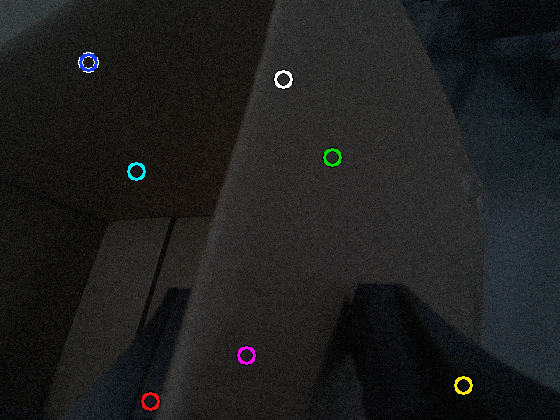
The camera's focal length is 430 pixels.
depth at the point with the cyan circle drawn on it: 34 cm
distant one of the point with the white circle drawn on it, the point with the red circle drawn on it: The point with the white circle drawn on it
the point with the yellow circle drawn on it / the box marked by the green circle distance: 6 cm
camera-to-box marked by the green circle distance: 11 cm
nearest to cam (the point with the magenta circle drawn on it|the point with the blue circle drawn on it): The point with the magenta circle drawn on it
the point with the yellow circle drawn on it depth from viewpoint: 7 cm
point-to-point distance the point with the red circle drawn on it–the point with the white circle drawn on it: 7 cm
